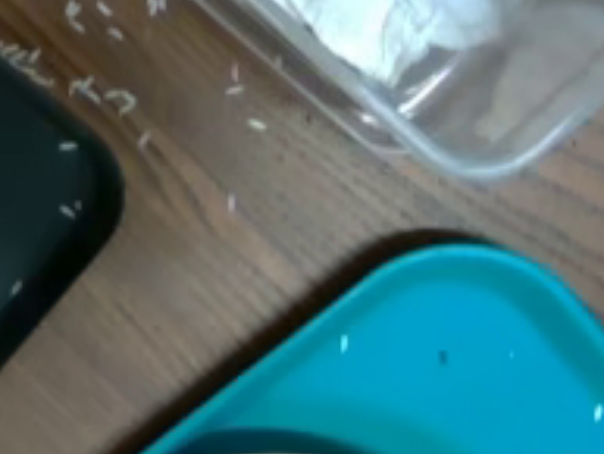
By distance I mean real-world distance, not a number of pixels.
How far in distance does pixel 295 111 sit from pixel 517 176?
0.081m

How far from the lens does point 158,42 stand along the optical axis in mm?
356

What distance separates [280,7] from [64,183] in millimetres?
103

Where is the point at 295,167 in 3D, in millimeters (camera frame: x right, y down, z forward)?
(-4, -21, 369)

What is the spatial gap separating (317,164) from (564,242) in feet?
0.294

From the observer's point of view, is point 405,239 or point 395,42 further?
point 405,239

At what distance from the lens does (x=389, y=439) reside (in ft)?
1.264

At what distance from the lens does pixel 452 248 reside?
1.202ft

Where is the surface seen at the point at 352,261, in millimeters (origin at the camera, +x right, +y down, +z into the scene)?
(16, 12, 377)

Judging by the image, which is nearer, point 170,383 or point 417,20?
point 417,20

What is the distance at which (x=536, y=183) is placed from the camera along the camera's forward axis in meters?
0.384

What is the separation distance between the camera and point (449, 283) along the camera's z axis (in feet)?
1.245

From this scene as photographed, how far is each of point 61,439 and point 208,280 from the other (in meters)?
0.080

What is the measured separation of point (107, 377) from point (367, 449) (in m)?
0.095

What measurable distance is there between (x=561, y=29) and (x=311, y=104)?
8.2 centimetres

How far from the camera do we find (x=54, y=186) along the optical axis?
14.01 inches

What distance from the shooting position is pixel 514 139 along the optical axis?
0.307 metres

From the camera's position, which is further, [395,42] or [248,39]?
[248,39]

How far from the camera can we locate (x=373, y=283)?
14.43 inches

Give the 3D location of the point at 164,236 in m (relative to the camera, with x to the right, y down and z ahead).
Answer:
(-0.050, 0.004, 0.365)

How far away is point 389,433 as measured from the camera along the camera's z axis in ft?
1.263
